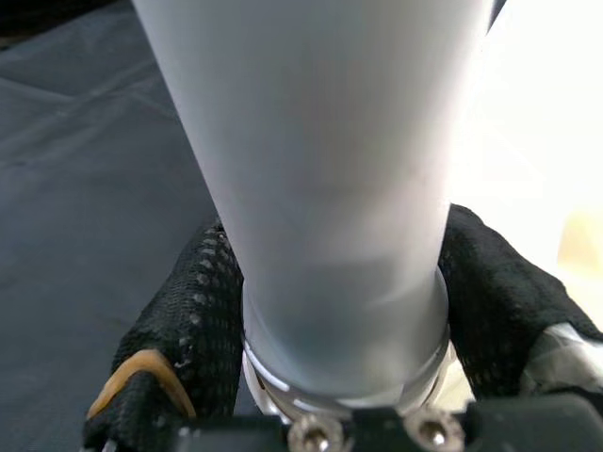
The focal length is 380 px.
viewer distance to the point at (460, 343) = 0.070 m.
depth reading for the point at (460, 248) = 0.070 m.
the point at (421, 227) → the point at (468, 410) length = 0.027 m.
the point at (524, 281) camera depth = 0.060 m.
